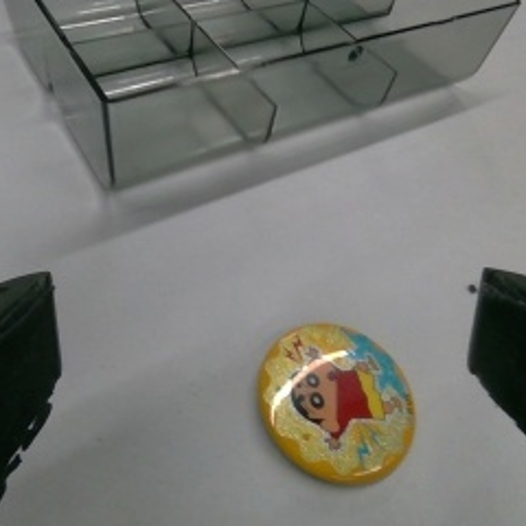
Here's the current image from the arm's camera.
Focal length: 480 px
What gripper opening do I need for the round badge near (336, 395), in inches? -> Close to 1.7 in.
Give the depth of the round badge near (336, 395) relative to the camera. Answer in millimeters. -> That's 130 mm.
